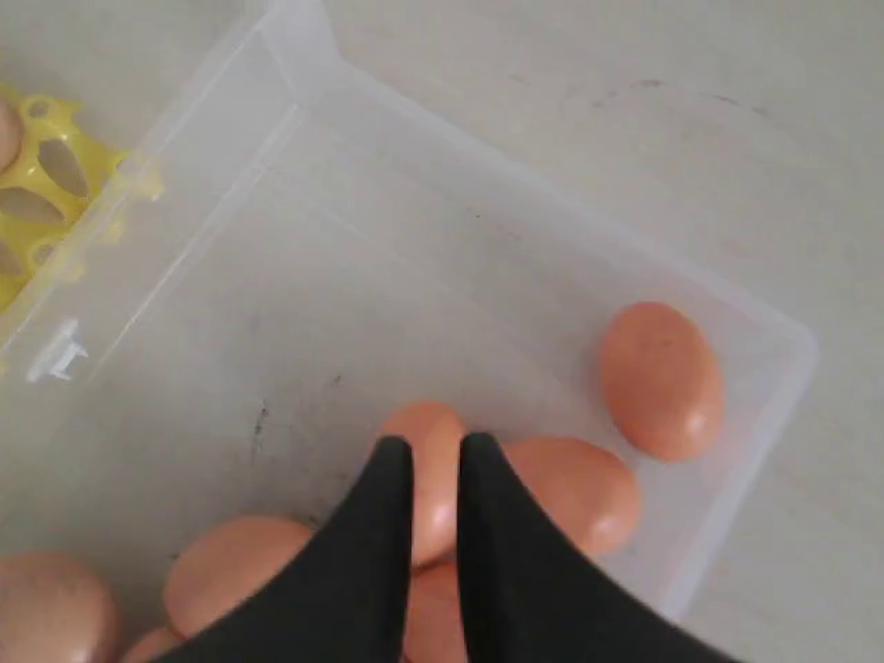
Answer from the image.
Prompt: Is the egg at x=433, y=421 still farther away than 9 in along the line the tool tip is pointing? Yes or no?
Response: No.

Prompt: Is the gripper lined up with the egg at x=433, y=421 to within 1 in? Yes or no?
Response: No.

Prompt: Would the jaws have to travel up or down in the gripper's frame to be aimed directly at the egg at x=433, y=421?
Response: Down.

